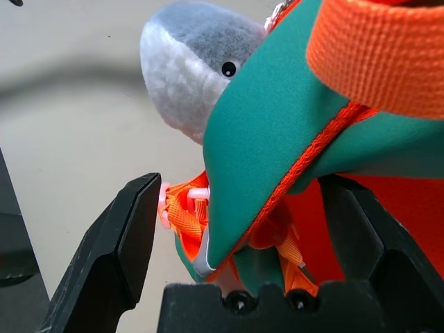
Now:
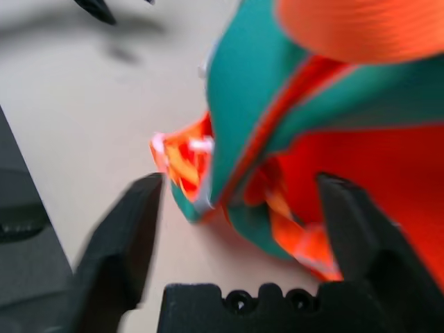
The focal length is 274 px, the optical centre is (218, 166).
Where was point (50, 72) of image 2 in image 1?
[55, 116]
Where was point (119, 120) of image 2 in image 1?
[122, 165]
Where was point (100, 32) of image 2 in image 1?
[106, 78]
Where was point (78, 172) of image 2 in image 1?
[77, 220]
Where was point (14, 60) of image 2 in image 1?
[21, 105]
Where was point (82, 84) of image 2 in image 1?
[86, 129]
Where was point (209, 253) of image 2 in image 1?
hidden
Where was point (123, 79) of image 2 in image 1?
[128, 123]
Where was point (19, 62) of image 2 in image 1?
[26, 106]
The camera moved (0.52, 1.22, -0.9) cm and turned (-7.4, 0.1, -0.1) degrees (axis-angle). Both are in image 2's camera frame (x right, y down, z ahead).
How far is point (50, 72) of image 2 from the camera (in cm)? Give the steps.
Same point in image 1: (55, 116)
Lens distortion: small
Corrected for the turn = (55, 116) rotated by (7.4, -0.1, 0.1) degrees = (49, 78)
Parallax in y = 78 − 72 = 6 px, too small to triangulate
Depth by eye ≈ 37.0 cm
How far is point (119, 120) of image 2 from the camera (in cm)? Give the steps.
Same point in image 1: (122, 165)
Lens distortion: small
Corrected for the turn = (122, 165) rotated by (7.4, -0.1, 0.1) degrees = (121, 129)
Parallax in y = 129 − 120 = 9 px, too small to triangulate
Depth by eye ≈ 33.3 cm
